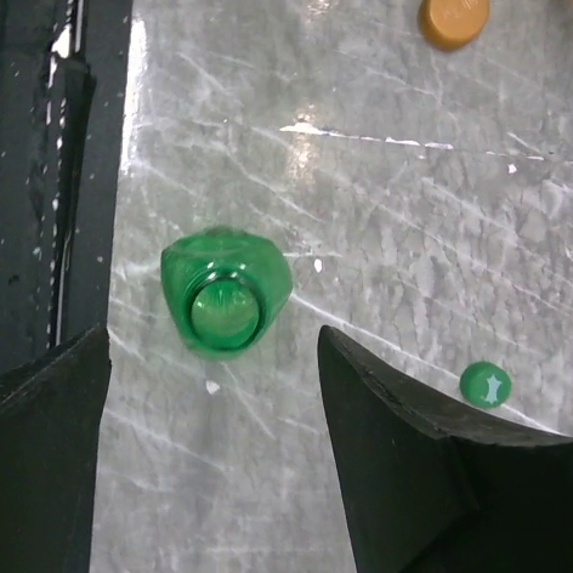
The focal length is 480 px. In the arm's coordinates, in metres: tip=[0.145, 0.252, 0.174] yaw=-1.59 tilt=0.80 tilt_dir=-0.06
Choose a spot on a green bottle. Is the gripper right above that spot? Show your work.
Green bottle: at (226, 281)
Going straight down, the gripper lands at: (211, 327)
Error right in the image ≈ 0.006 m
Error up in the image ≈ 0.016 m
Image right, in the arm's axes = (cos(yaw), sin(yaw)) = (cos(-1.59), sin(-1.59)) = (-0.019, -1.000)
Image up, in the arm's axes = (-sin(yaw), cos(yaw)) = (1.000, -0.019)
Move = error right × image right + error up × image up = 0.006 × (-0.019, -1.000) + 0.016 × (1.000, -0.019) = (0.016, -0.006) m
New position = tip + move = (0.145, 0.252) + (0.016, -0.006) = (0.161, 0.246) m
Distance to move = √(0.016² + (-0.006)²) = 0.017 m
Lined up (within 0.02 m)? 0.017 < 0.02, so yes
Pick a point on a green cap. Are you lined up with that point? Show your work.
Green cap: at (484, 384)
Going straight down, the gripper lands at: (211, 327)
Error right in the image ≈ 0.180 m
Error up in the image ≈ -0.064 m
Image right, in the arm's axes = (cos(yaw), sin(yaw)) = (cos(-1.59), sin(-1.59)) = (-0.019, -1.000)
Image up, in the arm's axes = (-sin(yaw), cos(yaw)) = (1.000, -0.019)
Move = error right × image right + error up × image up = 0.180 × (-0.019, -1.000) + (-0.064) × (1.000, -0.019) = (-0.067, -0.179) m
New position = tip + move = (0.145, 0.252) + (-0.067, -0.179) = (0.078, 0.073) m
Distance to move = √((-0.067)² + (-0.179)²) = 0.191 m
Lined up (within 0.02 m)? 0.191 ≥ 0.02, so no
